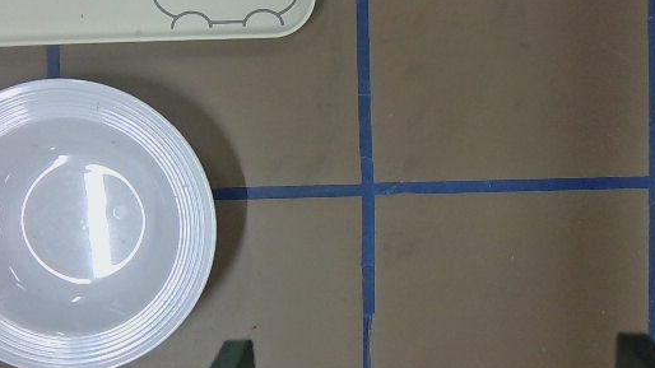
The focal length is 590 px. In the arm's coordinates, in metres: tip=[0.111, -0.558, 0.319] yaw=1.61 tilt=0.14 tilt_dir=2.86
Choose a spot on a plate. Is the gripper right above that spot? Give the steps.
Plate: at (97, 206)
Spot straight below the gripper: (386, 216)
Error right in the image ≈ -0.227 m
Error up in the image ≈ 0.013 m
Image right, in the arm's axes = (cos(yaw), sin(yaw)) = (cos(1.61), sin(1.61)) = (-0.039, 0.999)
Image up, in the arm's axes = (-sin(yaw), cos(yaw)) = (-0.999, -0.039)
Move = error right · image right + error up · image up = -0.227 · (-0.039, 0.999) + 0.013 · (-0.999, -0.039) = (-0.004, -0.227) m
Target = tip + move = (0.111, -0.558) + (-0.004, -0.227) = (0.107, -0.785) m
Length of the move = √((-0.004)² + (-0.227)²) = 0.227 m
Lined up (within 0.02 m)? 0.227 ≥ 0.02, so no
